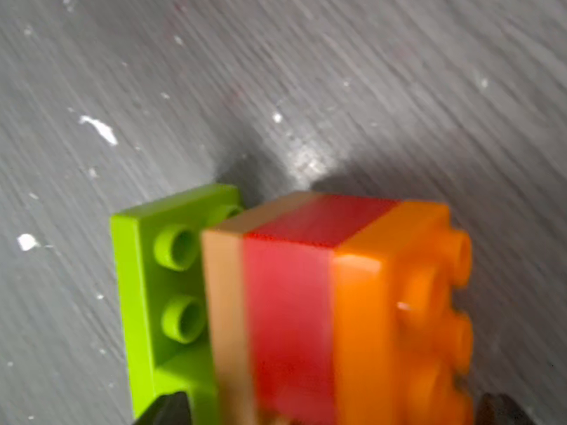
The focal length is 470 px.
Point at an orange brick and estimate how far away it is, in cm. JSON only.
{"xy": [401, 335], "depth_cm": 7.6}
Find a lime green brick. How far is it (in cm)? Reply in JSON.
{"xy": [158, 247], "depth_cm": 10.1}
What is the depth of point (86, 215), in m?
0.159
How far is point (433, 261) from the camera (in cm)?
8.0
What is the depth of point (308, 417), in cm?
8.4
